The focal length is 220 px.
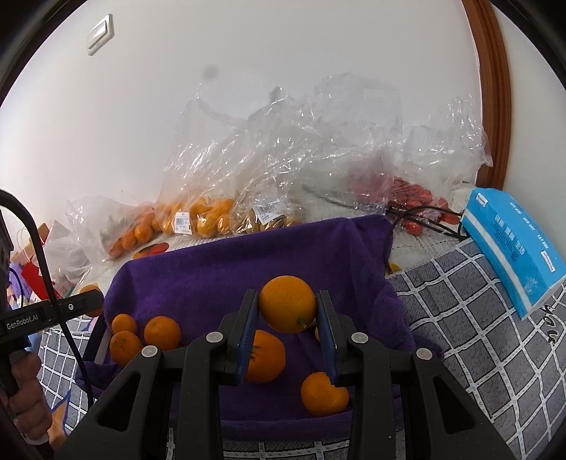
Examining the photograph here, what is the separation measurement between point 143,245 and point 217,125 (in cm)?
27.4

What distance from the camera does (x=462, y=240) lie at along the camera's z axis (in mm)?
213

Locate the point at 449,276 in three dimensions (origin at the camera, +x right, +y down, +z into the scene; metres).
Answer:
(0.171, 0.037, 0.182)

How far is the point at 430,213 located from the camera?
0.25 m

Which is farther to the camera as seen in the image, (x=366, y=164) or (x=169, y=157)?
(x=169, y=157)

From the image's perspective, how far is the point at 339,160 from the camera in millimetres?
232

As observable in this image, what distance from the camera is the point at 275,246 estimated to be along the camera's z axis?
0.843 feet

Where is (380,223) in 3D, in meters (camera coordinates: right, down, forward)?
(0.115, -0.023, 0.252)

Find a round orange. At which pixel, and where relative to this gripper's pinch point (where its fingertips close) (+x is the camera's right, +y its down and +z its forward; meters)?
(287, 304), offset (-0.001, -0.005, -0.025)

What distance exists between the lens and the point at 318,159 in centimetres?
24.1

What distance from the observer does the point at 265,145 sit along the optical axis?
285 millimetres

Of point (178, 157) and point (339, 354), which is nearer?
point (339, 354)

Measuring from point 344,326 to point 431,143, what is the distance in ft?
1.10

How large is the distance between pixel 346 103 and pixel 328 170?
0.305ft

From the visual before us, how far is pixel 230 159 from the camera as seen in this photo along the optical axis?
0.32 m

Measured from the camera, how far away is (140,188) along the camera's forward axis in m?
0.41

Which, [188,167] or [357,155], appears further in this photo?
[188,167]

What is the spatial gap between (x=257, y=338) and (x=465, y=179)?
45.9 cm

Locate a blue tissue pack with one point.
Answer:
(513, 244)
